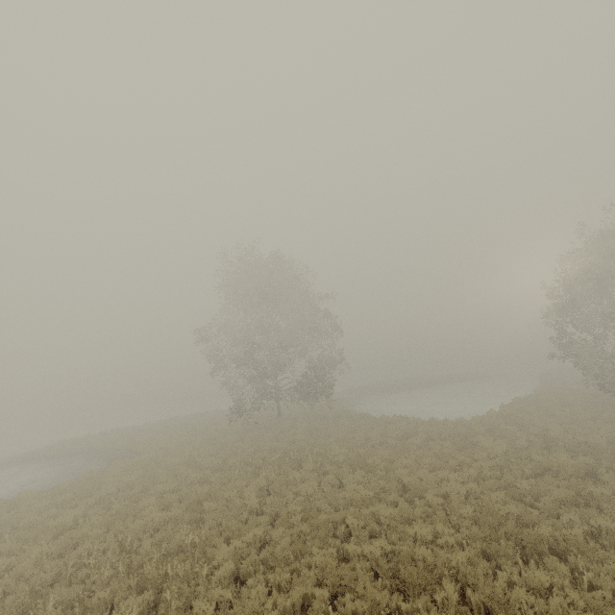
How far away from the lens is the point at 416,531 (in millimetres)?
9258

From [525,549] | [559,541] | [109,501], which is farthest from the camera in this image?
[109,501]

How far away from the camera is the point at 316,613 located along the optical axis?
661 cm

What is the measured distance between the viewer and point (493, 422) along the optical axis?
20.8 m

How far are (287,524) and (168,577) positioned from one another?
12.0ft

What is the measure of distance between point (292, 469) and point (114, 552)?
8.22m

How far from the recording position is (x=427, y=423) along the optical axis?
77.2 ft

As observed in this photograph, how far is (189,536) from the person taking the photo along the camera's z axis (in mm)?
9664

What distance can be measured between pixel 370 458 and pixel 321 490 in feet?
10.7

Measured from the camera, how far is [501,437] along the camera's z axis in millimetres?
17641

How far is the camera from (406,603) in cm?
655

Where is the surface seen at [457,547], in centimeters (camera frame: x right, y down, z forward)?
(402, 641, 823)

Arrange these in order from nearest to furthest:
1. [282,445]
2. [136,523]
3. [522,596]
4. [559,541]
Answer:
[522,596], [559,541], [136,523], [282,445]

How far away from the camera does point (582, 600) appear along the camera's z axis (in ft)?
19.6

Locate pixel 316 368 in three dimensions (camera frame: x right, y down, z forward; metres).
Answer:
(0.85, 5.68, 28.64)

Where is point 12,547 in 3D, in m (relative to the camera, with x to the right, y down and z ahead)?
(-10.92, 8.86, 11.37)

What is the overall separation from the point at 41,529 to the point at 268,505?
869cm

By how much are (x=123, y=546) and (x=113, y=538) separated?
1209 millimetres

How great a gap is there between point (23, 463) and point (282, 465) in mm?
26060

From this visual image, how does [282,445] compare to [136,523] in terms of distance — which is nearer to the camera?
[136,523]

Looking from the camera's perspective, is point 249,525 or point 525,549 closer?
point 525,549

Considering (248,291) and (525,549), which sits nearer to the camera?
(525,549)
